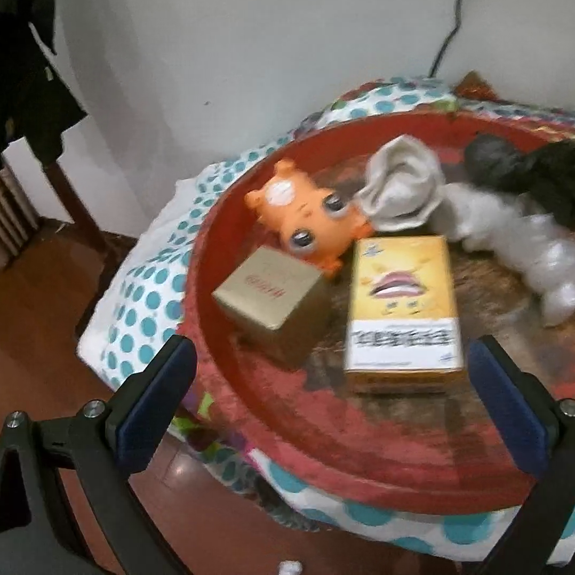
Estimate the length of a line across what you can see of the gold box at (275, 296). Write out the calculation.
Actual size ≈ 5.8 cm
Endpoints: (242, 263), (320, 339)
Apparent size = √((320 − 242)² + (339 − 263)²) = 109 px
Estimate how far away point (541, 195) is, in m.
0.17
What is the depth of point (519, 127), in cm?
25.7
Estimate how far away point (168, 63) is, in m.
0.55
